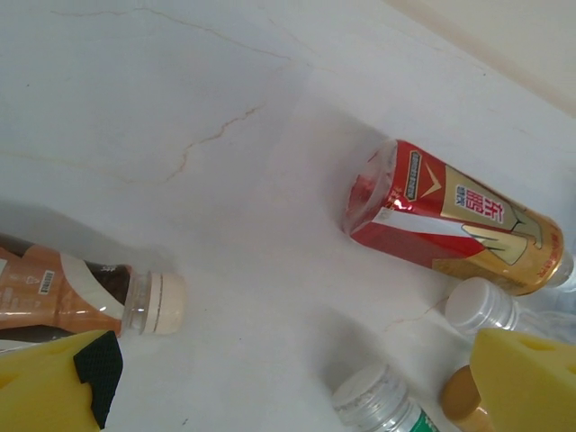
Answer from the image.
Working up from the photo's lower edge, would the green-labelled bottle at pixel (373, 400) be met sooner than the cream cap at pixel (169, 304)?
yes
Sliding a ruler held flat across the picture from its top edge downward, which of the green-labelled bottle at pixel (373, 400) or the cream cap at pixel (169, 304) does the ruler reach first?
the cream cap
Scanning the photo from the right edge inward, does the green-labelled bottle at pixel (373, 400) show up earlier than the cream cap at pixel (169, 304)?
yes
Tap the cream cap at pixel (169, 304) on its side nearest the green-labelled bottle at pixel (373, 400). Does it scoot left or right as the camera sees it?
left
